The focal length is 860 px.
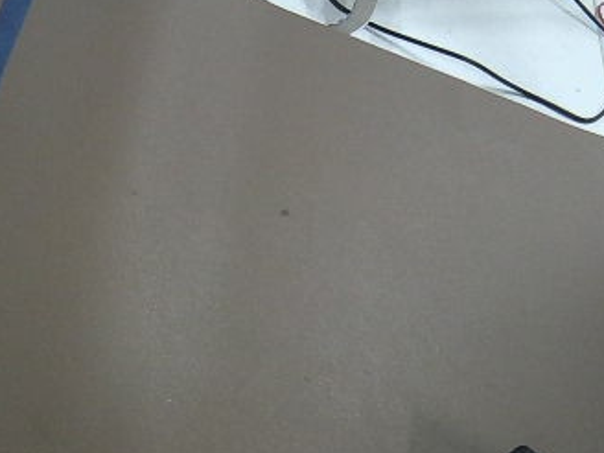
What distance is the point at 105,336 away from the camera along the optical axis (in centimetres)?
27.8

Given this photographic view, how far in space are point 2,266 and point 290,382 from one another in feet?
0.34

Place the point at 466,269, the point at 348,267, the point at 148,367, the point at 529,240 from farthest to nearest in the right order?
the point at 529,240
the point at 466,269
the point at 348,267
the point at 148,367

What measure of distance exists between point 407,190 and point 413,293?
5.3cm

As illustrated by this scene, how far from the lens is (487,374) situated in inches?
13.22

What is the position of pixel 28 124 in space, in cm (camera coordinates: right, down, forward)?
(-9.9, -3.7, 31.2)

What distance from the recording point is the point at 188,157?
0.34 metres

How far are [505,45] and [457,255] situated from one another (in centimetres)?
34.5

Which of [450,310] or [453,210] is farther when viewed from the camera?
[453,210]

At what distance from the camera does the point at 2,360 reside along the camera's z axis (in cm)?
26.0

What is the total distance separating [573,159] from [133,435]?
10.77 inches

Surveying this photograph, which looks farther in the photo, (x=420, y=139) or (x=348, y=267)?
(x=420, y=139)

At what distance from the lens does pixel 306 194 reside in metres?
0.35

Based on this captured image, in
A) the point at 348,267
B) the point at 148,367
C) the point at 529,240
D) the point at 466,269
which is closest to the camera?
the point at 148,367

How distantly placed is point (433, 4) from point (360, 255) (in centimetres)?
36.4

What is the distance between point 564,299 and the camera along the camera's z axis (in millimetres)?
376

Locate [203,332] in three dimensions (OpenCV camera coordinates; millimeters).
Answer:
(-34, 37, 294)

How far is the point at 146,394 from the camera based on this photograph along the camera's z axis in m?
0.27

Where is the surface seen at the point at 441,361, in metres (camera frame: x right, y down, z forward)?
(0.054, 0.052, 0.330)

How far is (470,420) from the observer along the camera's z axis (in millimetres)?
320

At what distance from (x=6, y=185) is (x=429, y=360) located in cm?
16.8

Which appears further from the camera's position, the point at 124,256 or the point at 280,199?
the point at 280,199

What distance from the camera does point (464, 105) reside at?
0.42 m
